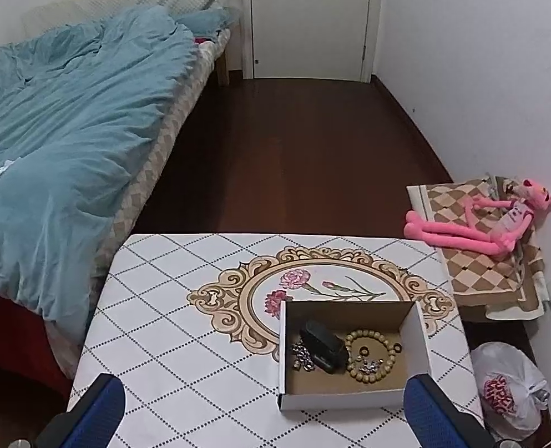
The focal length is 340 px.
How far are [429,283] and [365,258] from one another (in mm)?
116

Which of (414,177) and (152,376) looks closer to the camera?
(152,376)

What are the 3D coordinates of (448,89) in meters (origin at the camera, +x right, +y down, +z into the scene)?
(0.778, -0.638, 1.331)

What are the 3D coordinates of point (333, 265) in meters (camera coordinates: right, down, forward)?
(0.094, 0.065, 0.538)

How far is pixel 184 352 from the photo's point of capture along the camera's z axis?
42.4cm

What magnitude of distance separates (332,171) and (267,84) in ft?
3.741

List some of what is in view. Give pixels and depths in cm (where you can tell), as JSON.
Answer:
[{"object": "open white cardboard box", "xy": [338, 402], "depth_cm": 34.6}, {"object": "black watch", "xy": [322, 353], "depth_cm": 40.3}, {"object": "wooden bead bracelet", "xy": [371, 358]}, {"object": "blue duvet", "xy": [10, 177], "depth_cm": 43.7}]

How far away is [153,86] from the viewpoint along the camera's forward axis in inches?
32.95

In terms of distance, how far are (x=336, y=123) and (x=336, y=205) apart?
2.387ft

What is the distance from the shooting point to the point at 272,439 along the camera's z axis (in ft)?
1.126

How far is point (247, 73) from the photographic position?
2.323 m

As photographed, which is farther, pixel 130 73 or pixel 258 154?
pixel 258 154

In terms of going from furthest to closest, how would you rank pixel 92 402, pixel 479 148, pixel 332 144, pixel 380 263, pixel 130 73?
pixel 332 144, pixel 479 148, pixel 130 73, pixel 380 263, pixel 92 402

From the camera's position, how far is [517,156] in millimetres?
898

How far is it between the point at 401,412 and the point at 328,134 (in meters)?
1.573

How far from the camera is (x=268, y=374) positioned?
0.405 m

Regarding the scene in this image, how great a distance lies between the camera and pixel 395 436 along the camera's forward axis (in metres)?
0.341

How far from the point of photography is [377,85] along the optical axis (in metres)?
2.265
